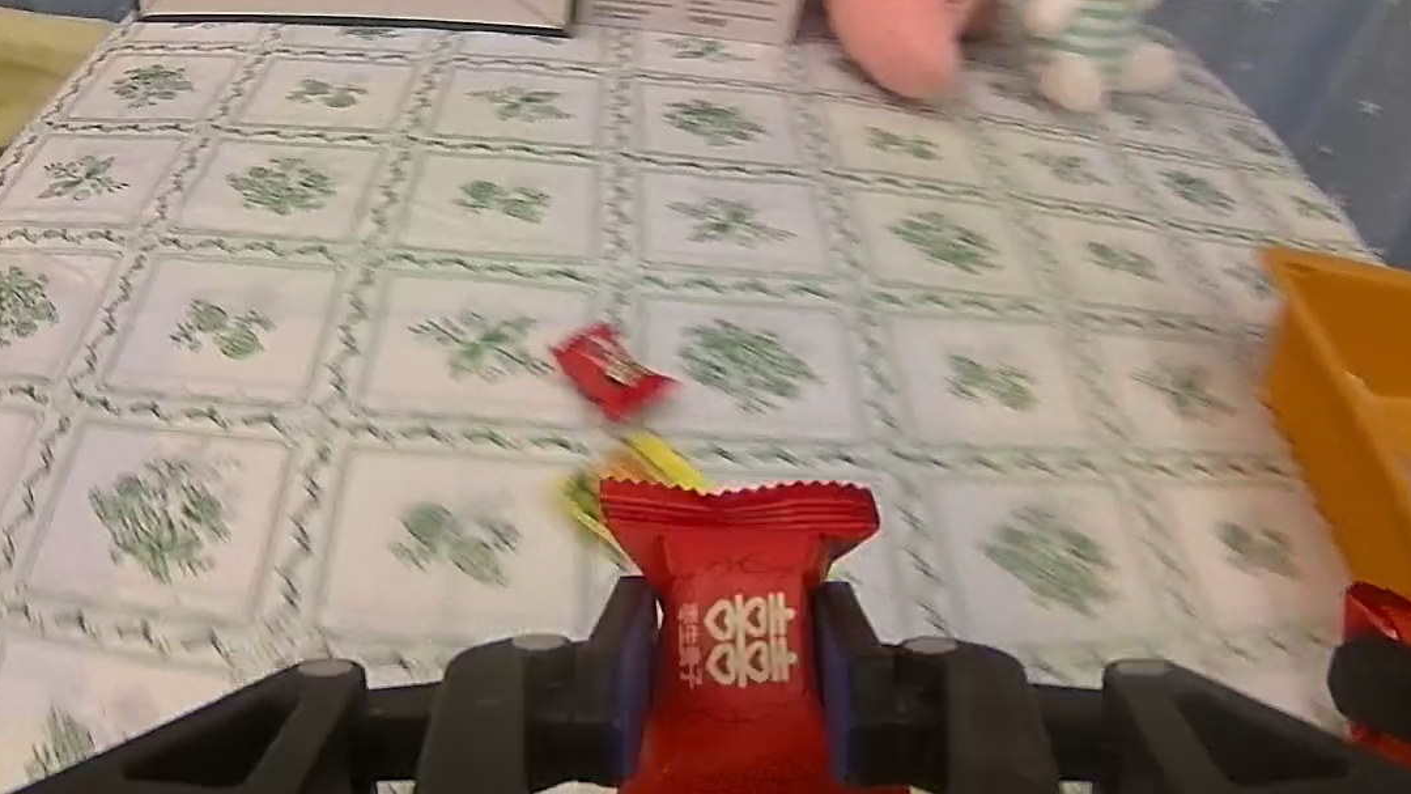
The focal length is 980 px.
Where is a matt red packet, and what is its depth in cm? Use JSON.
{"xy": [595, 361], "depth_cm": 33.6}
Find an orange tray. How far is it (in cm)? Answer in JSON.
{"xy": [1409, 385], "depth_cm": 43.7}
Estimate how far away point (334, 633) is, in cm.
26.0
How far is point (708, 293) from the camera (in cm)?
39.5
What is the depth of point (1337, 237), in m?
0.549
